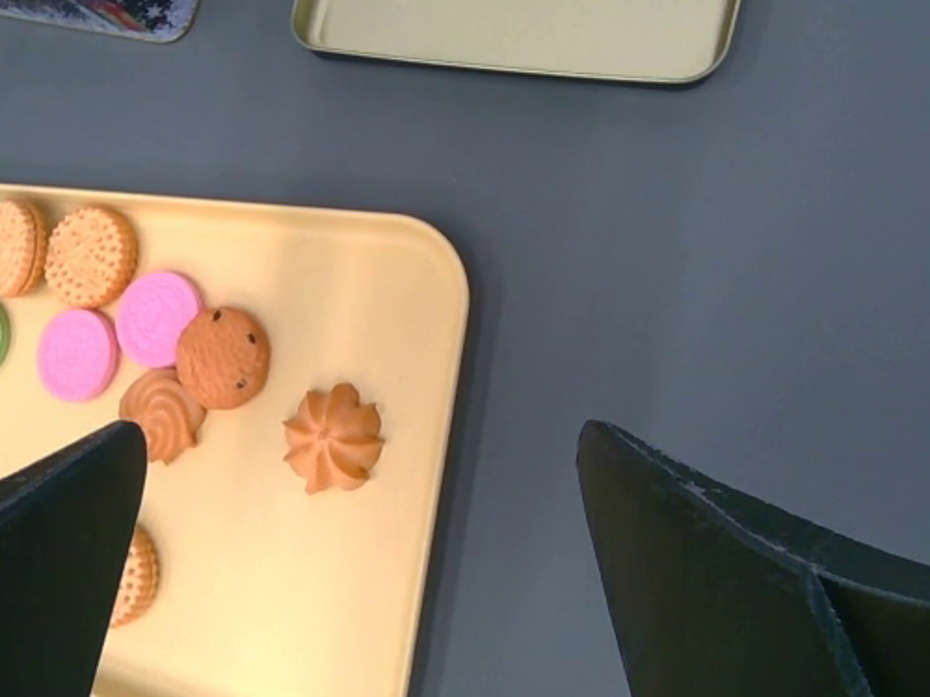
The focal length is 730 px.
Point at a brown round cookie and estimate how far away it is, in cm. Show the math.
Location: (222, 355)
Endpoints: (224, 309), (224, 407)
Apparent size = 407 - 309 = 98 px
Real size ≈ 4.2 cm
Depth = focal length × real size / apparent size = 730 × 4.2 / 98 = 31.3 cm
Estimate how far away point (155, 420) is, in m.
0.32
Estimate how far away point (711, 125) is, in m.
0.26
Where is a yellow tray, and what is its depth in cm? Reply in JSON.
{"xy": [272, 647], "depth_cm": 29.7}
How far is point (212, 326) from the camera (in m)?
0.31
